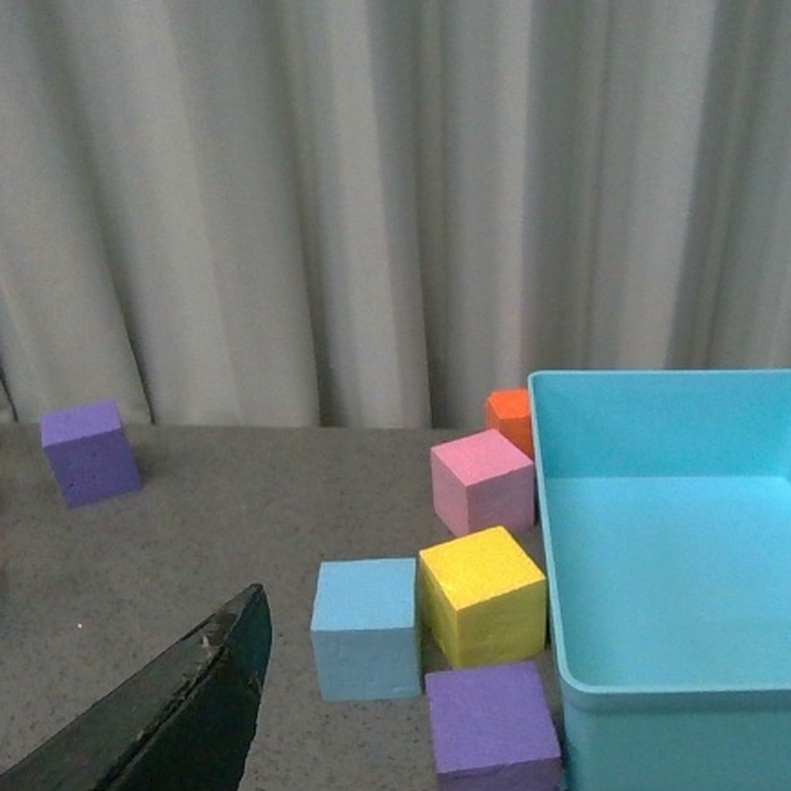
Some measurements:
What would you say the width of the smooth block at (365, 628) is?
The real-world width of the smooth block at (365, 628) is close to 5.8cm.
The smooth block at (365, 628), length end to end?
Along its longest axis, the smooth block at (365, 628) measures 8.2cm.
